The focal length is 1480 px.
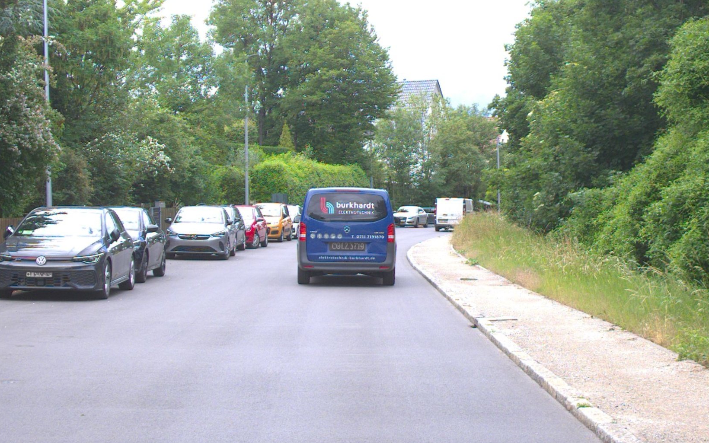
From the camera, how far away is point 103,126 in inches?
1676

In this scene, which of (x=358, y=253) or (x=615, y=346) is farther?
(x=358, y=253)

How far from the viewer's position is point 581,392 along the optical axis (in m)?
12.0

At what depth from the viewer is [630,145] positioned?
39.3 metres

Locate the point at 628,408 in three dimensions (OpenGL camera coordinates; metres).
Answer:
(2.04, -1.38, -10.99)

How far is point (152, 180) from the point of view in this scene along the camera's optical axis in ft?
172

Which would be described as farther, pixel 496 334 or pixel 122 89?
pixel 122 89

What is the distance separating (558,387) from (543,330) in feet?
18.3

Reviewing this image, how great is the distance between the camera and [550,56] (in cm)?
4727

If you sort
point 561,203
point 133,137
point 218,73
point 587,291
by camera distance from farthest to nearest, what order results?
1. point 218,73
2. point 133,137
3. point 561,203
4. point 587,291

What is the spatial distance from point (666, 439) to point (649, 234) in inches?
706

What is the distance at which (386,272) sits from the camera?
88.4 ft

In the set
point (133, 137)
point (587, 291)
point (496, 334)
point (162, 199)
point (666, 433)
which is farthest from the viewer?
point (162, 199)

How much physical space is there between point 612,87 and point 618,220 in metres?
10.2

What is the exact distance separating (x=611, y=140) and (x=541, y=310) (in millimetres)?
18716

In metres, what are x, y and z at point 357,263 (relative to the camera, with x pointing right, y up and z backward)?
(0.06, -0.76, -26.99)

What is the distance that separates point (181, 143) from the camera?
172 feet

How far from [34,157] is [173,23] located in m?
31.0

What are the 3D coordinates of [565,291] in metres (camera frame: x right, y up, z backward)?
(3.28, -1.08, -22.98)

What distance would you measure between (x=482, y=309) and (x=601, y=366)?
25.3 ft

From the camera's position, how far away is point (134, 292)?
25.5 meters

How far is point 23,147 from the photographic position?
98.8ft
